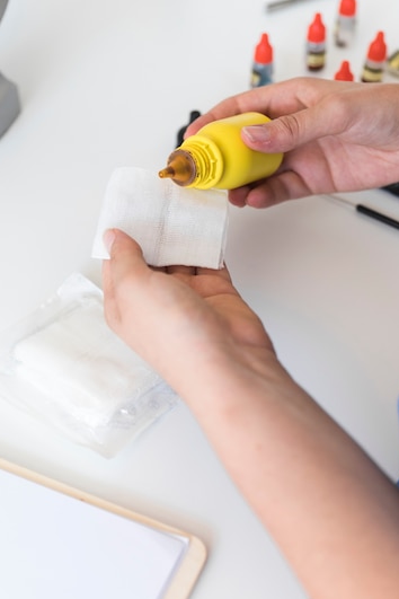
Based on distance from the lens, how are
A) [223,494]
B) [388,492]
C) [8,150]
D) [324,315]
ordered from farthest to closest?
[8,150] > [324,315] > [223,494] > [388,492]

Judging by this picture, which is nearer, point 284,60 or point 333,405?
point 333,405

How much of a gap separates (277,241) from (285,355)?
0.15 metres

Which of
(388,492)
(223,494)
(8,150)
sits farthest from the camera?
(8,150)

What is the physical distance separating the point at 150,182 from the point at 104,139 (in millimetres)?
238

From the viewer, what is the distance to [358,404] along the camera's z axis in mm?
671

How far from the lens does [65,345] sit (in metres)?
0.67

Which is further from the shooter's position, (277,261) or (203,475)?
(277,261)

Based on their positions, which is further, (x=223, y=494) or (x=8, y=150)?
(x=8, y=150)

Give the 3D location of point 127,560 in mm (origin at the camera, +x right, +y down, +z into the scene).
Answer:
(-53, 191, 565)

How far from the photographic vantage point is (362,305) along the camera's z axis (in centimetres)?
74

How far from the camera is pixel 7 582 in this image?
1.82 feet

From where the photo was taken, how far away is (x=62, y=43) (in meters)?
1.03

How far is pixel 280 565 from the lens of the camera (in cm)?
57

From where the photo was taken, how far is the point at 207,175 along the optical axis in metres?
0.69

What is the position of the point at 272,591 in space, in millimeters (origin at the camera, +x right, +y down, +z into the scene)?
(52, 211, 558)

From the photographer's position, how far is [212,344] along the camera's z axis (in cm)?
56

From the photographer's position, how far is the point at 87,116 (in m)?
0.93

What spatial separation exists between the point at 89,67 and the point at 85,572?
2.20ft

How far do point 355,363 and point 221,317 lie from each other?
0.55 feet

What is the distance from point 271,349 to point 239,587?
0.18m

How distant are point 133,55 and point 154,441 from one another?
23.0 inches

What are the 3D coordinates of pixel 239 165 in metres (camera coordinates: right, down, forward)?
(0.04, -0.12, 0.70)
